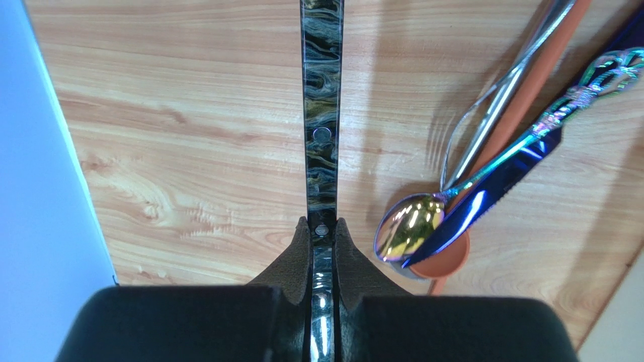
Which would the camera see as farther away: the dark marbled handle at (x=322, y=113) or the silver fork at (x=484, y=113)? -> The silver fork
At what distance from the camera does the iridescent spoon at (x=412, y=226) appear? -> ~20.1 centimeters
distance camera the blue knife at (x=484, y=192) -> ~18.7 centimeters
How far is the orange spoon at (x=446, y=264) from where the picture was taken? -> ~20.6 centimeters
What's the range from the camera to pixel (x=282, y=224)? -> ~25.7 centimeters
